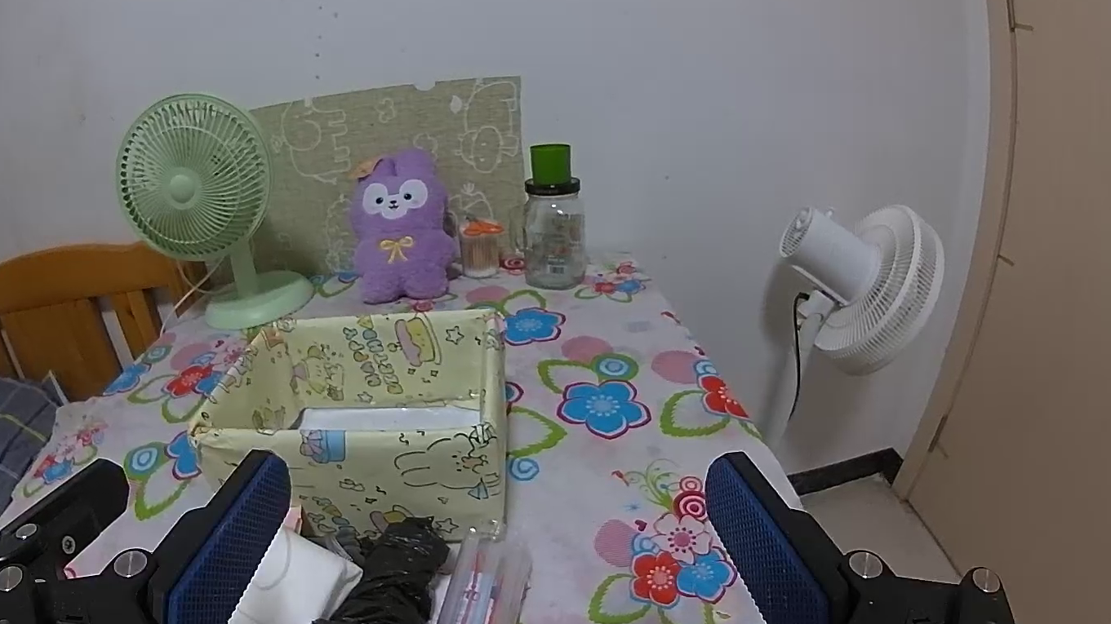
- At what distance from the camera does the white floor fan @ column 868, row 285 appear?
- ~60.6 centimeters
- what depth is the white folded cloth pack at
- ~19.8 centimeters
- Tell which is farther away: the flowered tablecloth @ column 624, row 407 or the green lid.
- the green lid
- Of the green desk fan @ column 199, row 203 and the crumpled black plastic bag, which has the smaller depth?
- the crumpled black plastic bag
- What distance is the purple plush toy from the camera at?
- ~64.5 centimeters
